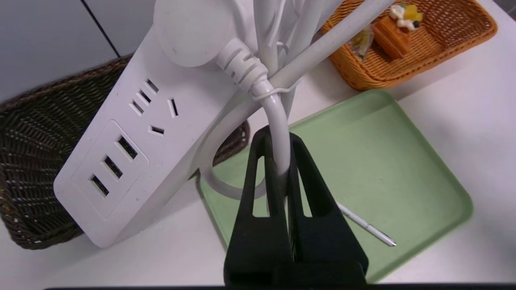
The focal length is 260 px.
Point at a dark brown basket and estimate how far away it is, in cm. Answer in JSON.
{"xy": [47, 116], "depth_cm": 36.5}
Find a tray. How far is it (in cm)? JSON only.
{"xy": [389, 178], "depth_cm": 43.3}
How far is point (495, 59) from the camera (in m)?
0.548
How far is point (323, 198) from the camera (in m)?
0.094
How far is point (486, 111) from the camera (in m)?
0.497
